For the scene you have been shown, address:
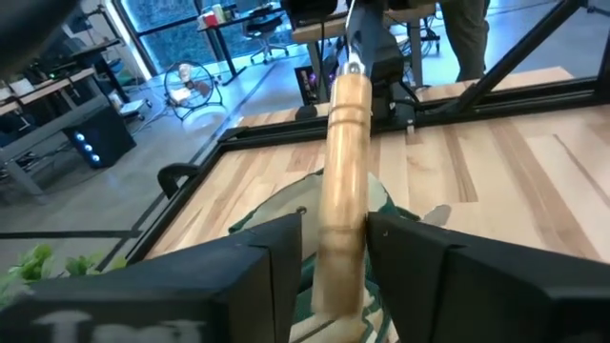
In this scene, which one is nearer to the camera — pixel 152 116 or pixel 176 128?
pixel 176 128

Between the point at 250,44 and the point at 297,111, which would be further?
the point at 250,44

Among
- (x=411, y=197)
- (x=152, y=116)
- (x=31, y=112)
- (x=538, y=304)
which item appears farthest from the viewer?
(x=152, y=116)

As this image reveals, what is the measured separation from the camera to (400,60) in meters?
0.535

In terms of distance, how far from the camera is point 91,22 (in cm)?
402.7

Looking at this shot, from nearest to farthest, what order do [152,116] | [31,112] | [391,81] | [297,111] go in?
[391,81] < [297,111] < [31,112] < [152,116]

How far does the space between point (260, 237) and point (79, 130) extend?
11.840ft

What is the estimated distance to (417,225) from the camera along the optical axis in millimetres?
83

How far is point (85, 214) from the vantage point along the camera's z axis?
96.31 inches

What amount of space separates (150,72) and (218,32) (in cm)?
138.6

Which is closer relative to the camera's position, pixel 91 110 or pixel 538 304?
pixel 538 304

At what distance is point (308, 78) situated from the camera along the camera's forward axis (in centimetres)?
247.1

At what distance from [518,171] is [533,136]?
0.096m

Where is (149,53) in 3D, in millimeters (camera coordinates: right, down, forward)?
(-2451, -1874, 4755)

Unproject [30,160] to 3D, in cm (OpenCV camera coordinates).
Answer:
(-282.9, -14.2, 311.8)

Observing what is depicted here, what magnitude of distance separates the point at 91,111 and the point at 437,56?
3.594 metres

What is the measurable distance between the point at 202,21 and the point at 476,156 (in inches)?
167.74

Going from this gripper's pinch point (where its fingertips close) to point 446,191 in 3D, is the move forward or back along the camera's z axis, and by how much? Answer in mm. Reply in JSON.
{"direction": "forward", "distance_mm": 321}

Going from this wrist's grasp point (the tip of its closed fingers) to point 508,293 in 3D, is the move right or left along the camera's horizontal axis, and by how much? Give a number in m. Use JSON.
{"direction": "right", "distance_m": 0.017}

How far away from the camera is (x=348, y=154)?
4.40 inches

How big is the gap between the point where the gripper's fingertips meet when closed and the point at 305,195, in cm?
18.4

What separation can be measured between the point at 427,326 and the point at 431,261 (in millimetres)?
13

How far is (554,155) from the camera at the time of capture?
1.413ft

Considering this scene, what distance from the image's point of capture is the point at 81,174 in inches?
122.71

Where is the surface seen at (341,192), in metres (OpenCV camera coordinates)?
(0.012, 0.006, 0.106)

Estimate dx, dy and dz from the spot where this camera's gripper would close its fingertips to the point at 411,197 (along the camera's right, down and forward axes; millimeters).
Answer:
(139, 14, 330)

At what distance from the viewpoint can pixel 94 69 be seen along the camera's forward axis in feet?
12.023
